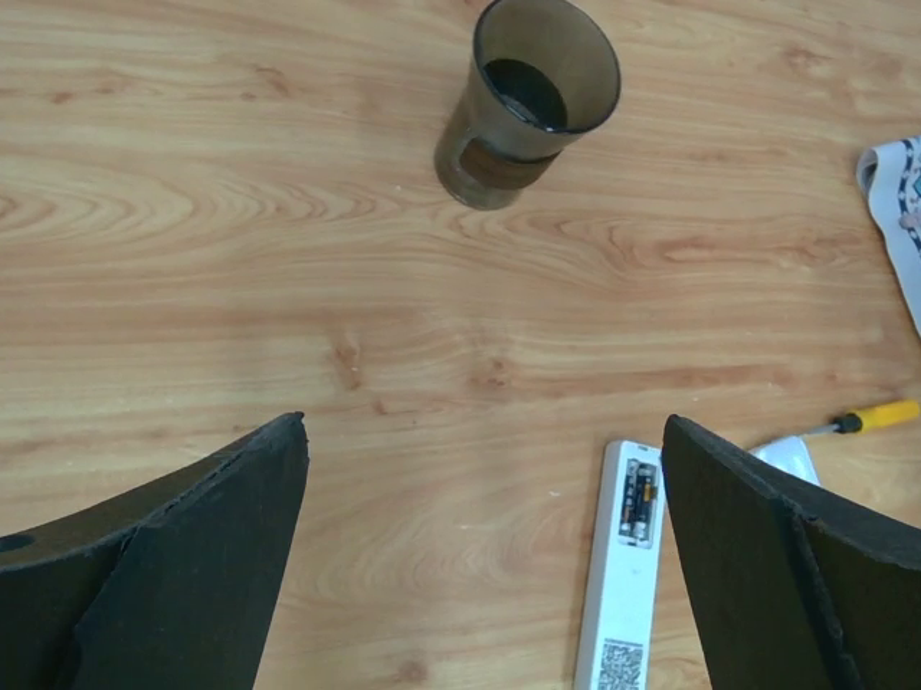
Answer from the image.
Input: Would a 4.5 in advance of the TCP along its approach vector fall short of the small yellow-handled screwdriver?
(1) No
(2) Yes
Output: 2
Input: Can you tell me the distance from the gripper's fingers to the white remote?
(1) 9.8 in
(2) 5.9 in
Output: 1
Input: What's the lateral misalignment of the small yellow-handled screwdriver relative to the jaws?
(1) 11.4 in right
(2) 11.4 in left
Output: 1
